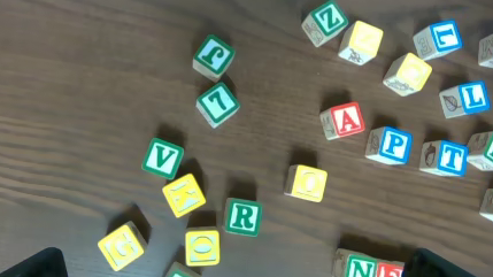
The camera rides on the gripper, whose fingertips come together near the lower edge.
**from the fingertips, is the yellow block at [182, 191] under 10 cm away**
no

**What's the approach distance from the fingertips to the yellow-edged block at [121, 246], in cm? Round it. Just the number.**
18

**Is the yellow-edged block at [121, 246] located on the left relative to the gripper in this image?**
yes

